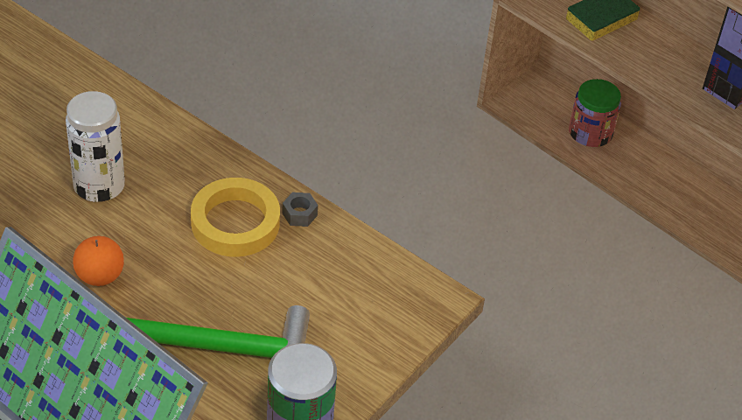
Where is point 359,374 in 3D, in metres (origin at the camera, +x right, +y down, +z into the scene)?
(-0.014, 0.190, 1.808)

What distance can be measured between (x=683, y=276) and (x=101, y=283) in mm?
1331

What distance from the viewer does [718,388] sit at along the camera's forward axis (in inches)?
105.38

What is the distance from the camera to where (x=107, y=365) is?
164.6 centimetres

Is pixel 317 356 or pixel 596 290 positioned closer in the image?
pixel 317 356

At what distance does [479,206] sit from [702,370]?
515mm

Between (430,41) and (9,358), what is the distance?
1667mm

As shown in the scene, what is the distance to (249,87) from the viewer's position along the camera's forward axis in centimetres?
309.3

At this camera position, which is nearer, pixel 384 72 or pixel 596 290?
pixel 596 290

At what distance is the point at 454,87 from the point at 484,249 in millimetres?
423

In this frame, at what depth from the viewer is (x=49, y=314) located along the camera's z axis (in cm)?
168.2

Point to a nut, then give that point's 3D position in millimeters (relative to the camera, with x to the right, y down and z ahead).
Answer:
[297,215], at (-90, 7, 1936)

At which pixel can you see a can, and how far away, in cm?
(301, 383), 166.0 cm

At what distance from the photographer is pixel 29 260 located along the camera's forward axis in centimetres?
169.0

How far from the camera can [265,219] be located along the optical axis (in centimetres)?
192.4

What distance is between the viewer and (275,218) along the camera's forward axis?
6.319 ft

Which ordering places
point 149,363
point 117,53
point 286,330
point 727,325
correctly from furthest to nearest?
point 117,53 → point 727,325 → point 286,330 → point 149,363

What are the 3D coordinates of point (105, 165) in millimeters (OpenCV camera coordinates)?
(-324, -54, 1906)

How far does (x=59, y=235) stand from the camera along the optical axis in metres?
1.917
